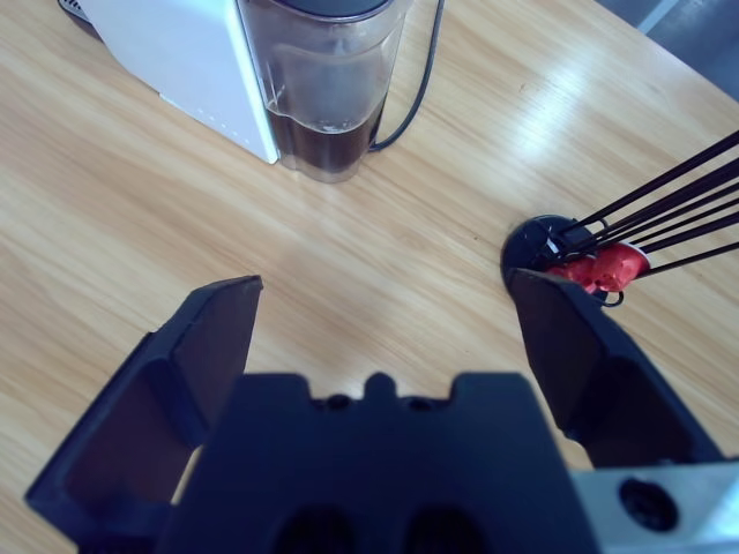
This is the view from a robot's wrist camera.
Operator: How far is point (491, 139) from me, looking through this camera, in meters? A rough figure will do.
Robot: About 0.36 m.
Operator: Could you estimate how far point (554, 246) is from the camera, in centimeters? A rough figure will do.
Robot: About 33 cm.
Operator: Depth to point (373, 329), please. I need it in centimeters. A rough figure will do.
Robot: About 31 cm.
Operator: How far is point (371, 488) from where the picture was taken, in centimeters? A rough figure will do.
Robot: About 5 cm.
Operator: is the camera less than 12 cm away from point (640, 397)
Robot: Yes.
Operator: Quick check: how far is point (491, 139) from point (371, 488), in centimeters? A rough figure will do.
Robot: About 39 cm.
